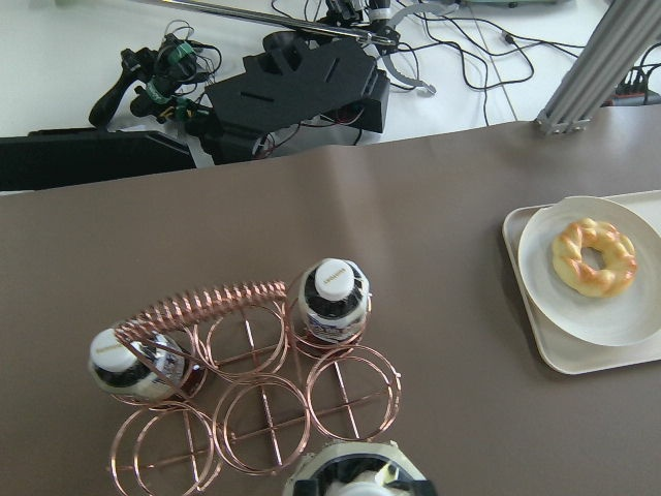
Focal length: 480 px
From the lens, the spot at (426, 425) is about 543 mm away.
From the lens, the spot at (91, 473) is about 514 mm away.
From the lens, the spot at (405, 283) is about 611 mm away.
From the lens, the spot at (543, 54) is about 915 mm away.
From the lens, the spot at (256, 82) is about 710 mm away.
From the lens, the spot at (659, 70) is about 885 mm away.
